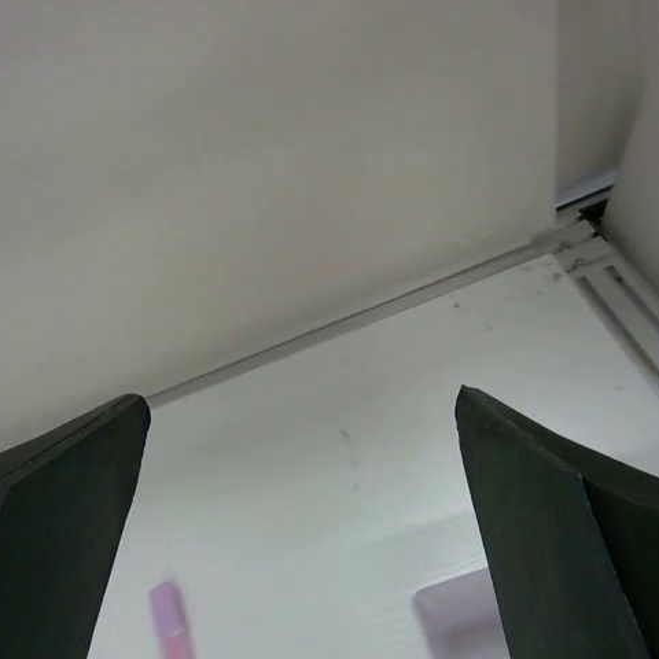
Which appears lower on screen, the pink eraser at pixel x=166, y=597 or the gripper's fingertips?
The pink eraser at pixel x=166, y=597 is lower in the picture.

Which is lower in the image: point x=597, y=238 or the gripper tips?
The gripper tips are lower in the image.

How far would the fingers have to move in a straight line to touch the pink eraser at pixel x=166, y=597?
Measured at the fingertips, my distance to the pink eraser at pixel x=166, y=597 is 402 millimetres.

